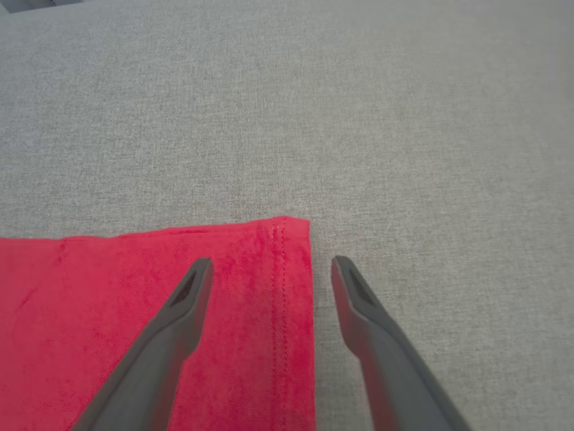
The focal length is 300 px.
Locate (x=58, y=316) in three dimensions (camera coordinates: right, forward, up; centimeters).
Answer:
(-10.3, 12.2, -4.5)

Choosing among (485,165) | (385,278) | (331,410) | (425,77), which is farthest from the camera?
(425,77)

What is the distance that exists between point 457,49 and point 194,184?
17.7 centimetres

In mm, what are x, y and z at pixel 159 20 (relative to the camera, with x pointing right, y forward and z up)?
(-89, 208, 136)

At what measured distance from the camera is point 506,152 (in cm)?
16.2

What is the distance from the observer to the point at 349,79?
17.9 centimetres

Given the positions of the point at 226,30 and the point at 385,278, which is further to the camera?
the point at 226,30

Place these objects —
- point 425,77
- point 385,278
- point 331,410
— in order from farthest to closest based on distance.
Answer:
point 425,77
point 385,278
point 331,410

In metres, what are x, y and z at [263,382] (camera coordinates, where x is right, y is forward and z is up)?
(-0.010, 0.116, -0.068)

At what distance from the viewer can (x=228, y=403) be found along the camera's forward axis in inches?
4.42

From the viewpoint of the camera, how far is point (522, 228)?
0.481 ft

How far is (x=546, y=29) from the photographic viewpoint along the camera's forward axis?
0.20m

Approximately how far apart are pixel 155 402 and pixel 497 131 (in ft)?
0.65

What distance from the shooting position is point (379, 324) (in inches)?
2.93

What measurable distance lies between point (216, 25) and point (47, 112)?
121 mm

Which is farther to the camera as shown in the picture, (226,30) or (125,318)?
(226,30)

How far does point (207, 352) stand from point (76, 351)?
58mm

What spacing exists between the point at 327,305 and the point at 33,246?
0.473ft

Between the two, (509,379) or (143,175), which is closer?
(509,379)

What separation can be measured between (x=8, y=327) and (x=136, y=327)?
0.06m

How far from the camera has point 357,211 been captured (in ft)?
0.48

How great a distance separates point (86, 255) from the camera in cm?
13.2

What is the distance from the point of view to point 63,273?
0.422 feet
